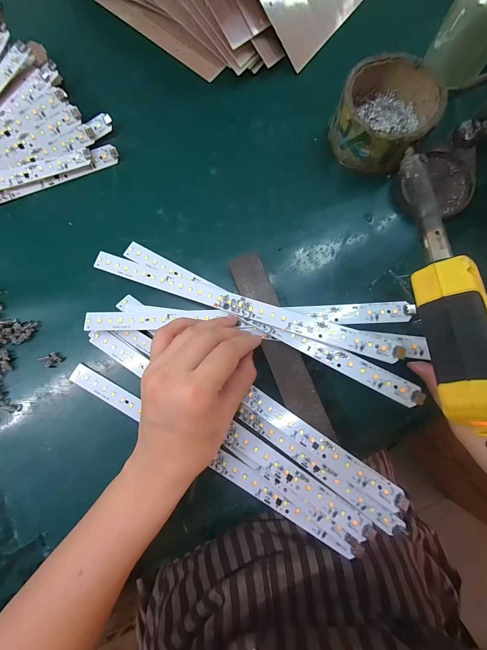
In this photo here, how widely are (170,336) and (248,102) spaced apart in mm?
269

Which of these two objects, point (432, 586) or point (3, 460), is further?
point (432, 586)

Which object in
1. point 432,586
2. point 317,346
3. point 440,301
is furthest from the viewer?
point 432,586

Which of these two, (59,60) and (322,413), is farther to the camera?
(59,60)

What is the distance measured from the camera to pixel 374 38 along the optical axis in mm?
284

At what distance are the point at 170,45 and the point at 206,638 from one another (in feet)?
2.015

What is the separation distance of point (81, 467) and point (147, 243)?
0.219m

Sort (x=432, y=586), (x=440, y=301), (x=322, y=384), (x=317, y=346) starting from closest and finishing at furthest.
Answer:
(x=440, y=301), (x=317, y=346), (x=322, y=384), (x=432, y=586)

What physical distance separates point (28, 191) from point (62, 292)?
4.62 inches

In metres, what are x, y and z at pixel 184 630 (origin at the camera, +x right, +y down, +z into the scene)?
(-0.059, 0.304, 0.254)

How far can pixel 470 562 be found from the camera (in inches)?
22.15

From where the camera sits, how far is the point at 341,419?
23.0cm

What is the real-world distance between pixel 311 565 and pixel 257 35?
54.2cm

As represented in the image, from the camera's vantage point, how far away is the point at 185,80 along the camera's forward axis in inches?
11.15

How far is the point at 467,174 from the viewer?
0.240 m

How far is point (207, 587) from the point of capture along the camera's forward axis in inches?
11.06

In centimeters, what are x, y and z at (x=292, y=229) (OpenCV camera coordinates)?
(4.9, -9.6, 25.5)

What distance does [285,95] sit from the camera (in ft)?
0.904

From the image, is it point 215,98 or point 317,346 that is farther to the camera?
point 215,98

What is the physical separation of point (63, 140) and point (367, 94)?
31.4 centimetres

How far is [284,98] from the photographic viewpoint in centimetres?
27.5

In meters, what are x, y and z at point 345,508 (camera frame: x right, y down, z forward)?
(0.080, 0.144, 0.200)

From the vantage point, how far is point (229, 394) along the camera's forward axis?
190 millimetres
